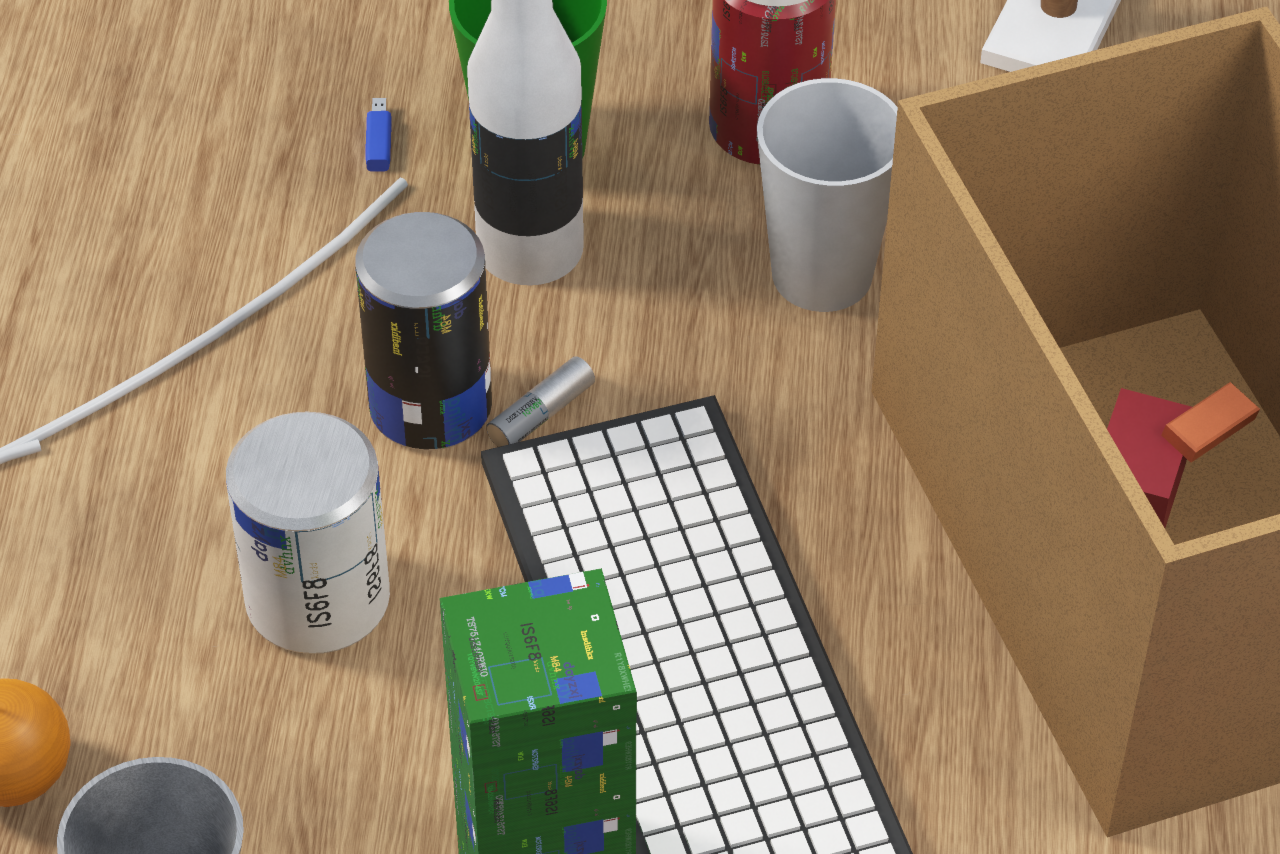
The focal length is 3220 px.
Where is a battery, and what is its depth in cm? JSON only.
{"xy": [541, 402], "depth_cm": 171.0}
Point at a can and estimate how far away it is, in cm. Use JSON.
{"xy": [309, 531], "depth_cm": 154.4}
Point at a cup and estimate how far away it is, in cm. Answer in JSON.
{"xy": [820, 215], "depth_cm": 170.3}
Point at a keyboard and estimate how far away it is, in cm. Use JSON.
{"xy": [701, 635], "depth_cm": 161.4}
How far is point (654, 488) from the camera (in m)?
1.674
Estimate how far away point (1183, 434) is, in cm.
164.4
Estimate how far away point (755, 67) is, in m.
1.780
